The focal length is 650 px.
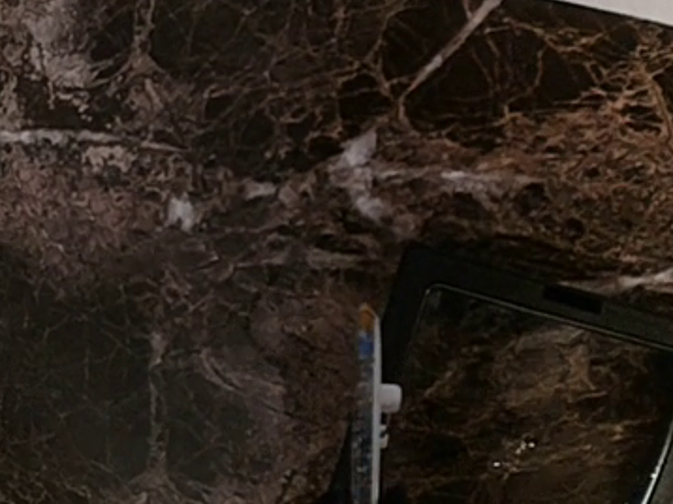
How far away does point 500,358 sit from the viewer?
130mm

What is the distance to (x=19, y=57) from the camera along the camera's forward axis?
0.529 ft

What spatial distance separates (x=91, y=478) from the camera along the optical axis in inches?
5.99

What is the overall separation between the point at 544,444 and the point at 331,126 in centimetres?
8.3

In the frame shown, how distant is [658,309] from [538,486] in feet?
0.147

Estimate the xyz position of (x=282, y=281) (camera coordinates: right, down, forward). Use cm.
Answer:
(-1.2, 0.6, 14.2)

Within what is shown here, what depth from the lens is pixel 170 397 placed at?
0.147m

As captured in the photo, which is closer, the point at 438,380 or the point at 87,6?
the point at 438,380

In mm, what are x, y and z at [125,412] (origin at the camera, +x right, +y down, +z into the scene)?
(-52, 40, 150)

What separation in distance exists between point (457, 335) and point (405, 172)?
3.6cm

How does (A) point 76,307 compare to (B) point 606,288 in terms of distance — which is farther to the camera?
(A) point 76,307

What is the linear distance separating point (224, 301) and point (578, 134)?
3.39 inches

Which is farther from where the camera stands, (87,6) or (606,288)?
(87,6)

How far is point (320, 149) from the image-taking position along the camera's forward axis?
141 mm

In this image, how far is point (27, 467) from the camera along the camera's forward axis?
6.18 inches

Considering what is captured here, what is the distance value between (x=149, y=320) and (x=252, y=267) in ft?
0.096

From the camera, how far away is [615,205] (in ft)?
0.415

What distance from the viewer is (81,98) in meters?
0.156

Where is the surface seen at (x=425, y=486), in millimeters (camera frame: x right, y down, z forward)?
(19, 51, 133)

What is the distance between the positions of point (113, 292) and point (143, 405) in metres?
0.028

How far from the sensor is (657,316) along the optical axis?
0.381ft
